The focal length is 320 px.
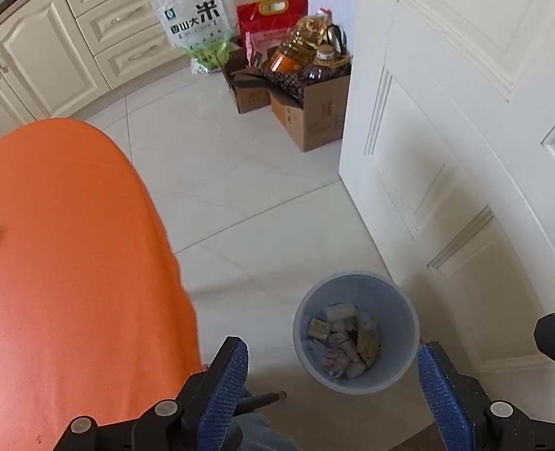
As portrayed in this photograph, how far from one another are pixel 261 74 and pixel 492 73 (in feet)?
2.700

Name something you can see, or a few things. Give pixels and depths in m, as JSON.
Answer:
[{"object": "orange table", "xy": [63, 274], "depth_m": 0.251}, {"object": "white tiled floor", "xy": [248, 192], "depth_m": 1.171}, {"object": "white door", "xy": [536, 110], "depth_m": 0.254}]

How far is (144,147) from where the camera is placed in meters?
1.344

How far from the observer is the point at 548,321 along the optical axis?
108mm

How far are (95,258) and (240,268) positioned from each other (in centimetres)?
81.4

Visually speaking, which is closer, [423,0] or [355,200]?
[423,0]

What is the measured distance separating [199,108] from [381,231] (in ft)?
3.191

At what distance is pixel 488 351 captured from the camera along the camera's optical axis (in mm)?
508

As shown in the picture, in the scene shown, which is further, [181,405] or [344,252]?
[344,252]

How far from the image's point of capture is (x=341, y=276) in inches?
27.84

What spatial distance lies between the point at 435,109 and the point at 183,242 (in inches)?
36.05

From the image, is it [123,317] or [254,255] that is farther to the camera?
[254,255]

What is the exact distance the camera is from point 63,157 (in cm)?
31.4

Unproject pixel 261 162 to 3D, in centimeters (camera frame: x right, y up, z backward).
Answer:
(-6.2, 23.5, -121.7)

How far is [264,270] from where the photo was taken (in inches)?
41.13

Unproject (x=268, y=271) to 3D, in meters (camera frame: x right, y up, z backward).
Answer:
(-0.030, -0.145, -1.041)

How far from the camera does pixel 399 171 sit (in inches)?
26.28

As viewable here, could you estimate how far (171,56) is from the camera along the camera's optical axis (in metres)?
1.429
